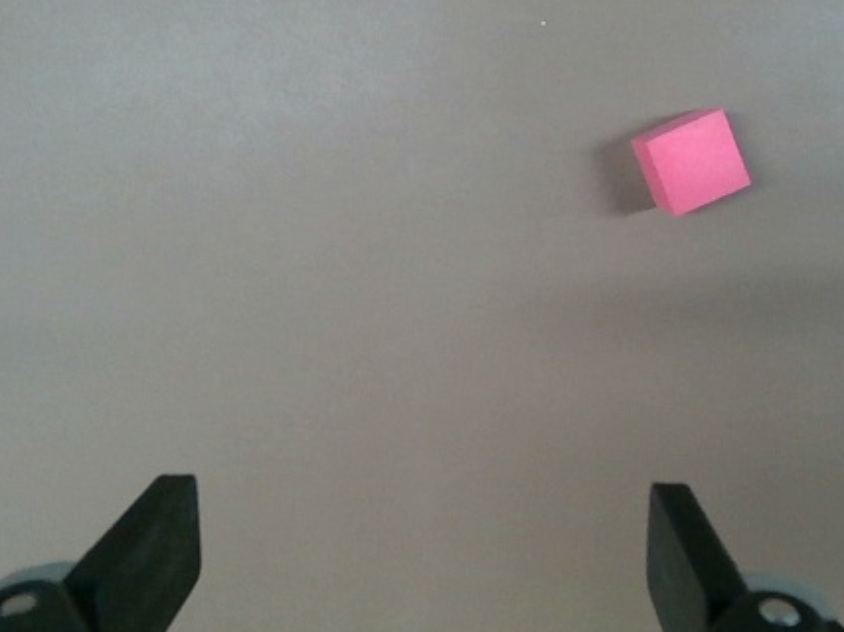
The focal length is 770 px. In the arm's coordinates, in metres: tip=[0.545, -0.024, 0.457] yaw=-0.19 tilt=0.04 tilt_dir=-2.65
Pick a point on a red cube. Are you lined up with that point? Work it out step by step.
Red cube: at (690, 162)
Where the gripper would land: (479, 246)
Error right in the image: about 0.154 m
Error up in the image: about 0.066 m
Image right, in the arm's axes = (cos(yaw), sin(yaw)) = (cos(-0.19), sin(-0.19)) = (0.982, -0.189)
Image up, in the arm's axes = (-sin(yaw), cos(yaw)) = (0.189, 0.982)
Move = error right * image right + error up * image up = 0.154 * (0.982, -0.189) + 0.066 * (0.189, 0.982) = (0.164, 0.036) m
New position = tip + move = (0.545, -0.024) + (0.164, 0.036) = (0.709, 0.012) m
Distance to move = sqrt(0.164^2 + 0.036^2) = 0.168 m
Lined up (within 0.02 m)? 0.168 >= 0.02, so no
